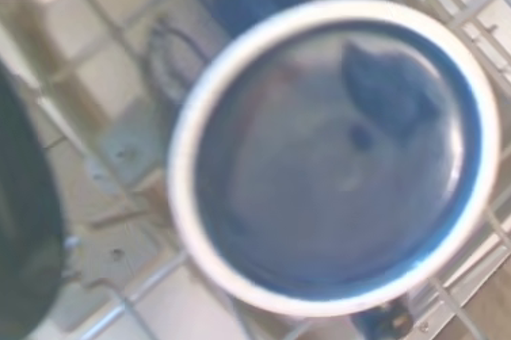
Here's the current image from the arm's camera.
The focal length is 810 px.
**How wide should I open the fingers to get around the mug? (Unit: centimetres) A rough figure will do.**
8

